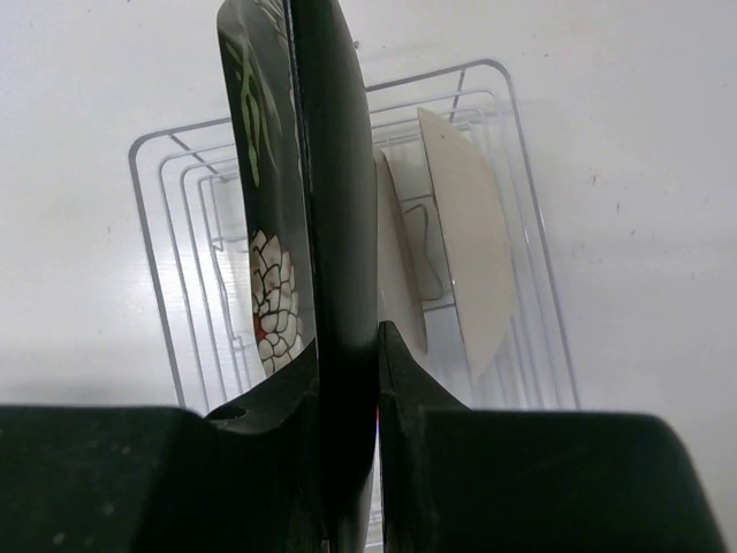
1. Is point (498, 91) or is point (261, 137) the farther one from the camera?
point (498, 91)
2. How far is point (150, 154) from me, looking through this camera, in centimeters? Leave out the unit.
46.7
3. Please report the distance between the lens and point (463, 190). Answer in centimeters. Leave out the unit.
26.0
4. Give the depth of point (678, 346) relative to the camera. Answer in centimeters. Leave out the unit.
45.2
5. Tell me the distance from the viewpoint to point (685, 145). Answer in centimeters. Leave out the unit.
45.3
